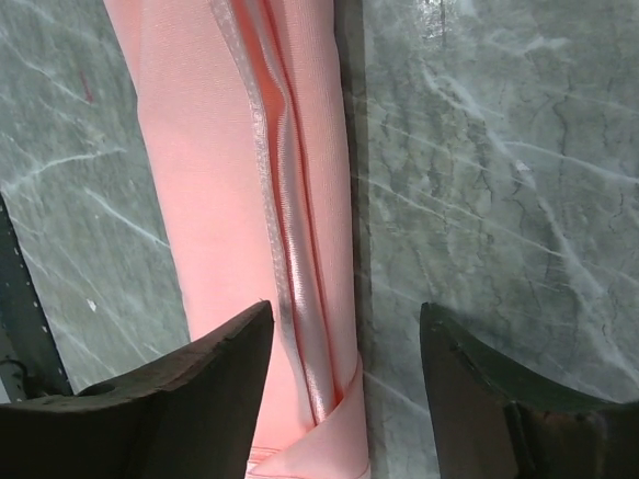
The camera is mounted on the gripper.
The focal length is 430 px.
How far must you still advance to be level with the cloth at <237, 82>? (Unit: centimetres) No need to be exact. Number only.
5
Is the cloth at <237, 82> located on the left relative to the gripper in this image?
yes
